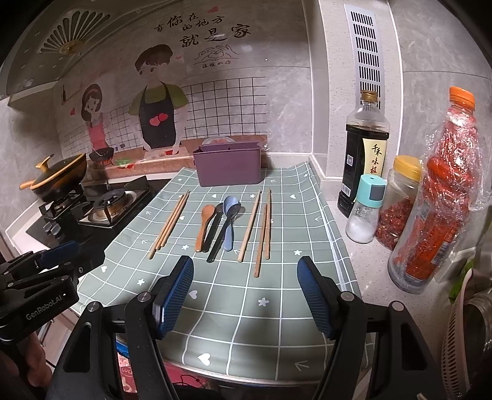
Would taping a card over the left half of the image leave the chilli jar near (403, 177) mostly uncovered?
Yes
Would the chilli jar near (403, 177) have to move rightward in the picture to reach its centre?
No
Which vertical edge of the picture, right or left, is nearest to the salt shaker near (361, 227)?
Right
